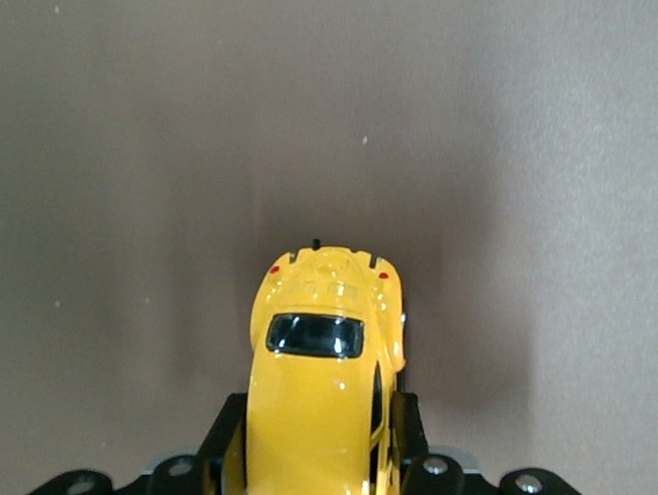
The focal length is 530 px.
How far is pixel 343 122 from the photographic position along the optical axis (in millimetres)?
159

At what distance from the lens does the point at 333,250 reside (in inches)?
5.93

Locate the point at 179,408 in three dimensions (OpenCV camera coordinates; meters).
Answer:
(-0.052, 0.056, 0.186)

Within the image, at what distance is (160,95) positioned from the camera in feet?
0.568

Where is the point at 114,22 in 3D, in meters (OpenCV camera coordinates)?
(-0.071, -0.075, 0.174)

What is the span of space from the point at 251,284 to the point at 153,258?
3.6cm

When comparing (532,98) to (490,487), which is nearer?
(490,487)

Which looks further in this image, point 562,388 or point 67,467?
point 67,467

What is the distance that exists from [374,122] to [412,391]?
0.084m

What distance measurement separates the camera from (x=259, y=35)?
16.2cm

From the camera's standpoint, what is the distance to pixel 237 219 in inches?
6.77

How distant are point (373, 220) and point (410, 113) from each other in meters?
0.034

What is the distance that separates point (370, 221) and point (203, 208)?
0.056 m

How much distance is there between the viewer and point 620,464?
0.153 m

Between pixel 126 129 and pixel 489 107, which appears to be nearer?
pixel 489 107

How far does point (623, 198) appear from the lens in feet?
0.469

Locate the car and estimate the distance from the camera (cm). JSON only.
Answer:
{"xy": [324, 395], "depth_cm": 13.3}

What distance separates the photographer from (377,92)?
6.13 inches
